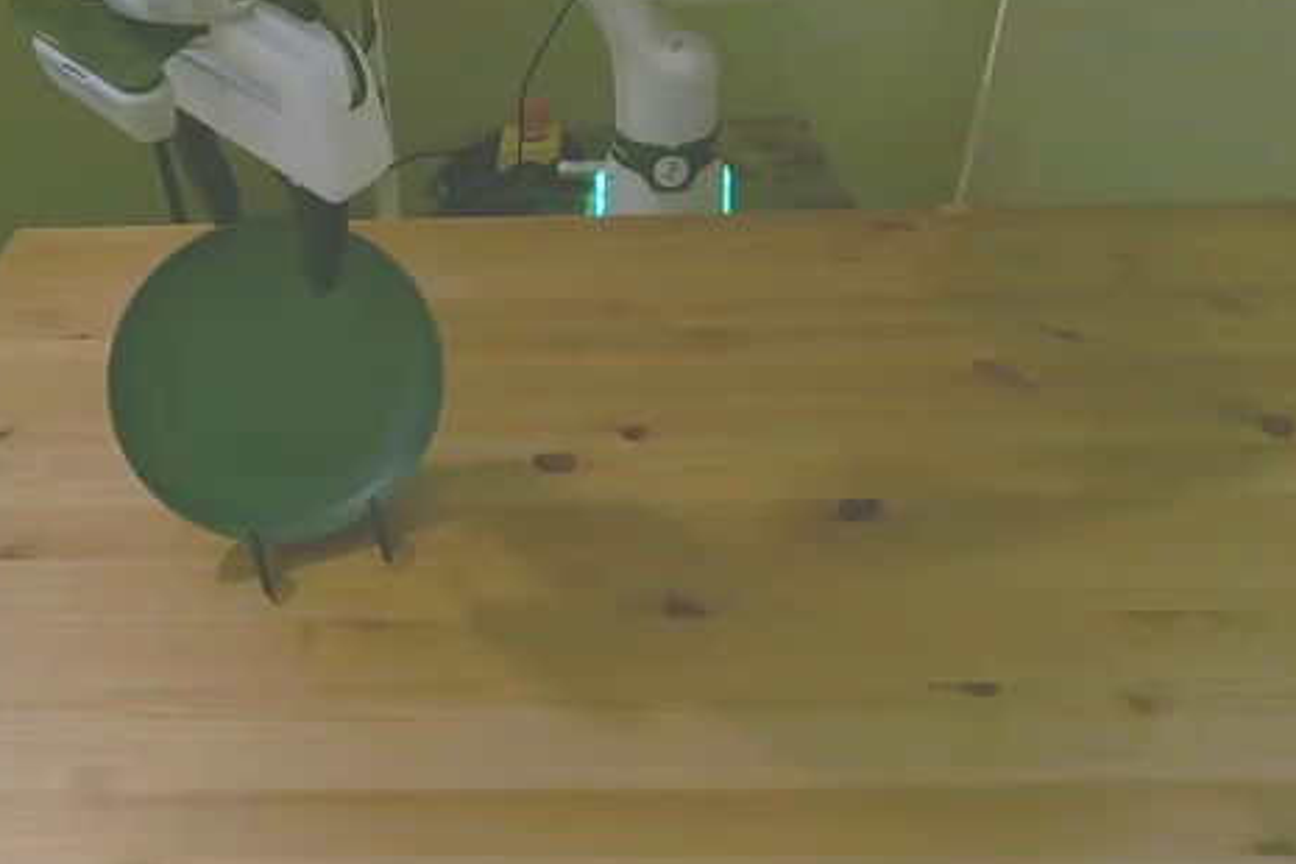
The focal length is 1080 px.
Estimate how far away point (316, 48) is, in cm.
45.0
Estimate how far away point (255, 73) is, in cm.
47.7
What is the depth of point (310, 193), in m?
0.53
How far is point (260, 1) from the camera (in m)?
0.46
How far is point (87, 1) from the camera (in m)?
0.55
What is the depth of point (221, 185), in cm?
61.9
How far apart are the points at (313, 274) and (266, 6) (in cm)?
16.0
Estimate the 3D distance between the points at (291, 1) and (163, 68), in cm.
12.4
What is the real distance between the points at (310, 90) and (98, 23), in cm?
17.9
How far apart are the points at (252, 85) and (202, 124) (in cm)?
11.5
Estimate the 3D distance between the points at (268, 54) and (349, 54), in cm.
3.7
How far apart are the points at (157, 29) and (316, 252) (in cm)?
13.8
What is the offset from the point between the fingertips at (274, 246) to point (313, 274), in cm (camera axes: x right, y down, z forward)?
3.0, 1.7, -4.2
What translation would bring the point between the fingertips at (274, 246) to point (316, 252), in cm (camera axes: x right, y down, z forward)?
3.3, 0.5, -5.3
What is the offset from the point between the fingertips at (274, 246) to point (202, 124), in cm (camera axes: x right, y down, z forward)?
-3.3, -6.5, -3.0
